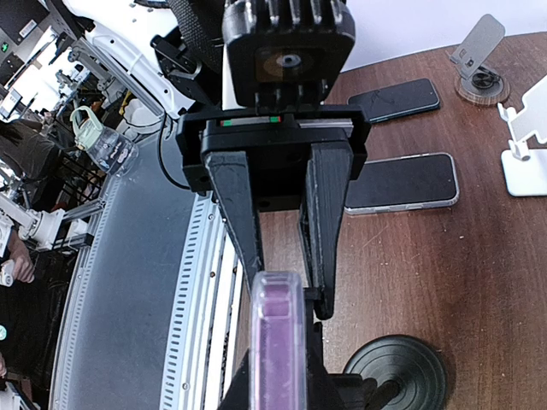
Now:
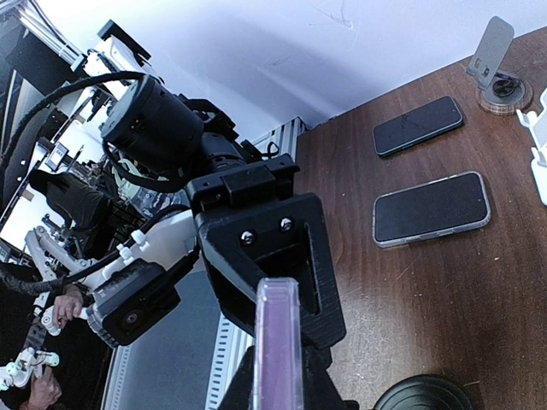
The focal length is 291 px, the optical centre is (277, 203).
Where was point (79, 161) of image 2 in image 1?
[32, 108]
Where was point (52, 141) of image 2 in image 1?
[6, 87]
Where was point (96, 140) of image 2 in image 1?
[51, 87]
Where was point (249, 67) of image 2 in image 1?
hidden
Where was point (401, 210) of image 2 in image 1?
[371, 180]
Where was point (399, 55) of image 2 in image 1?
[382, 32]
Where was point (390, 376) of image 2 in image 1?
[355, 340]
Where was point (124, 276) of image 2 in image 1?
moved
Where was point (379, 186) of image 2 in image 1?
hidden
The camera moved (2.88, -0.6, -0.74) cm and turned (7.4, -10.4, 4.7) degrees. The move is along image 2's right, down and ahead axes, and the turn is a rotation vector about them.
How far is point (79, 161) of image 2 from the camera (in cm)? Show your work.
Match in image 1: (32, 108)
Lens distortion: too large to triangulate
Estimated depth ≈ 303.7 cm
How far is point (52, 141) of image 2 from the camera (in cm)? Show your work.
Match in image 1: (6, 87)
Lens distortion: too large to triangulate
Estimated depth ≈ 285.5 cm
